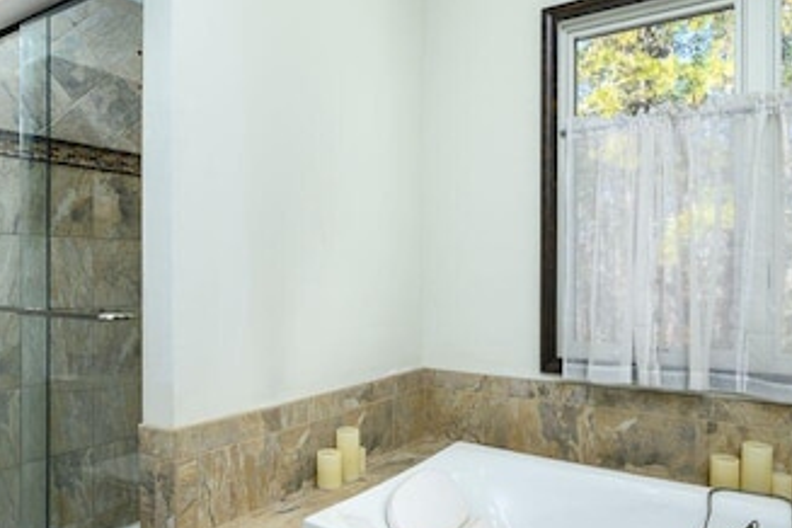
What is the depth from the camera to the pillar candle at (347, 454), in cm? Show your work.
Opposite edges: (345, 425), (352, 482)
Physical size across the line of sight ≈ 18.0 cm
Size in the image = √((352 - 345)² + (482 - 425)²) = 57 px
Focal length ≈ 650 px
Depth = focal length · physical size / size in the image = 650 · 18.0 / 57 = 205.3 cm
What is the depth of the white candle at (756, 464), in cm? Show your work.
Opposite edges: (756, 440), (756, 494)
Physical size across the line of sight ≈ 15.1 cm
Size in the image = 494 - 440 = 54 px
Depth = focal length · physical size / size in the image = 650 · 15.1 / 54 = 181.8 cm
